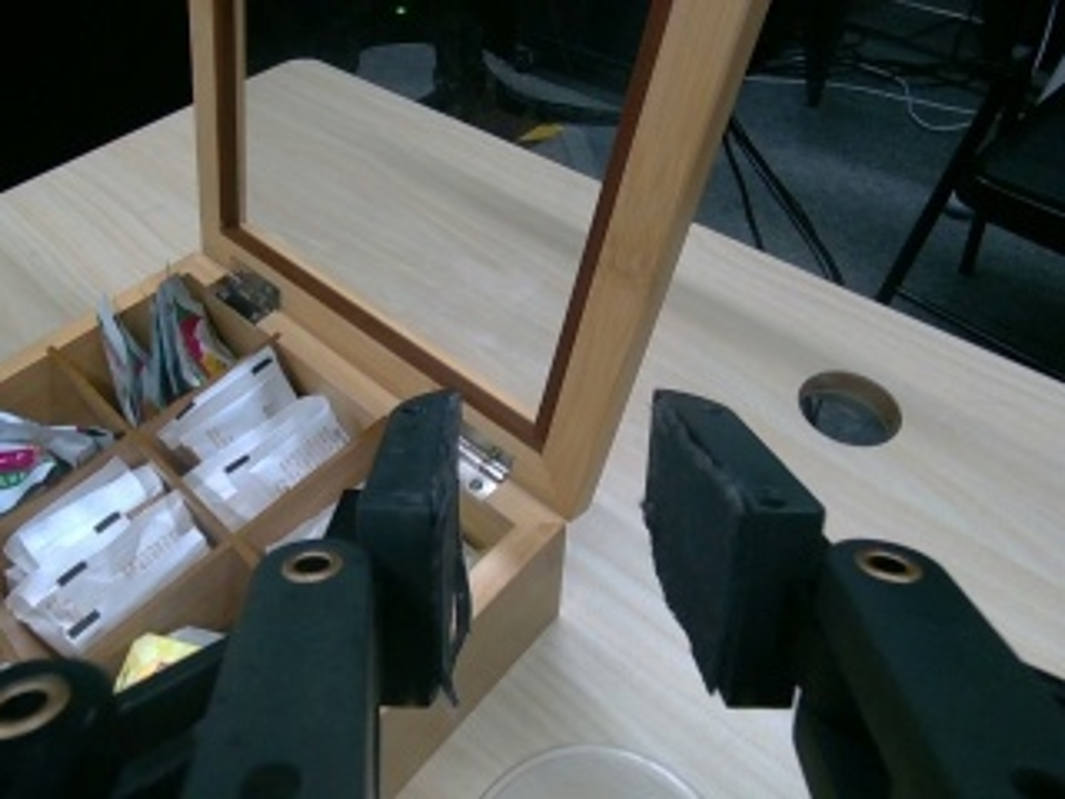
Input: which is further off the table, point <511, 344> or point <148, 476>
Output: point <511, 344>
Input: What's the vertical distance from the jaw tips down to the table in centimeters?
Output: 19.9 centimetres
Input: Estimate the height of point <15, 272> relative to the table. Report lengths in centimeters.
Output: 0.0 centimetres
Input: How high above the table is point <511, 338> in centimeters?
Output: 11.2 centimetres
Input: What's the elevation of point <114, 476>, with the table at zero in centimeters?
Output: 6.5 centimetres
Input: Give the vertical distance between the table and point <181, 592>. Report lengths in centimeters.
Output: 7.2 centimetres
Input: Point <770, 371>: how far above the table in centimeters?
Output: 0.0 centimetres
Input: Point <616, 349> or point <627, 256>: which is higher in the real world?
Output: point <627, 256>
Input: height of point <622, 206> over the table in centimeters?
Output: 17.4 centimetres
